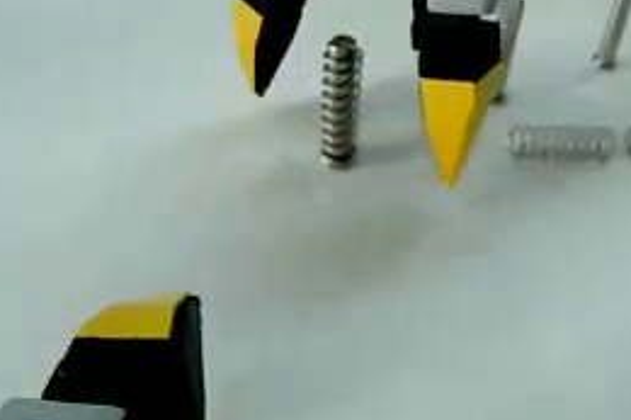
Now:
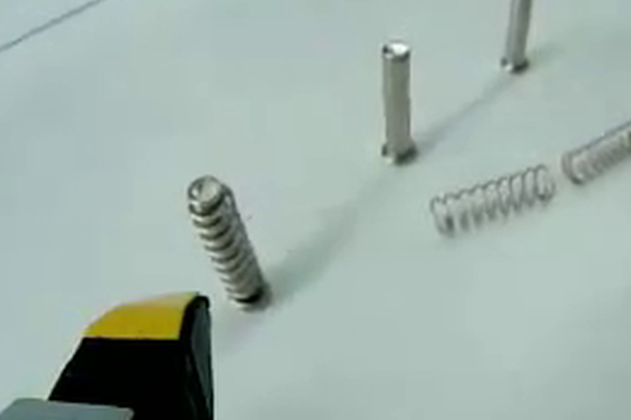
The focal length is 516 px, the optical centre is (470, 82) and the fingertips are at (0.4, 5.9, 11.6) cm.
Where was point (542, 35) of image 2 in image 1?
out of view
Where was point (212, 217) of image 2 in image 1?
[343, 65]
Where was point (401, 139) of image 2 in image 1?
[495, 87]
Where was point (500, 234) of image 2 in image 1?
[561, 170]
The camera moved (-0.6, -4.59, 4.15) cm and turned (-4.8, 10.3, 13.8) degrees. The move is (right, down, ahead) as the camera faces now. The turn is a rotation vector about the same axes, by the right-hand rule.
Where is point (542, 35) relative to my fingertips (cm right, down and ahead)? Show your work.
Same point in image 1: out of view, so can't triangulate
Estimated depth ~ 34.1 cm
Right of the camera = (x - centre x) * depth / focal length = (542 - 470) * 34.1 / 516 = 4.8 cm
Down from the camera = (y - centre y) * depth / focal length = (35 - 82) * 34.1 / 516 = -3.1 cm
Offset = (right, down, depth) - fingertips = (4.8, -3.1, 34.1) - (0.4, 5.9, 11.6) = (4.4, -9.0, 22.5) cm
If I closed now, would that point be between the fingertips? no
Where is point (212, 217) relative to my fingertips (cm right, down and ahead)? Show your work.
Same point in image 1: (343, 65)
Lens distortion: too large to triangulate
Estimated depth ~ 13.7 cm
Right of the camera ~ -7.7 cm
Down from the camera ~ 4.0 cm
Offset = (right, down, depth) - fingertips = (-7.7, 4.0, 13.7) - (0.4, 5.9, 11.6) = (-8.1, -1.9, 2.1) cm
If I closed now, would that point be between the fingertips? no
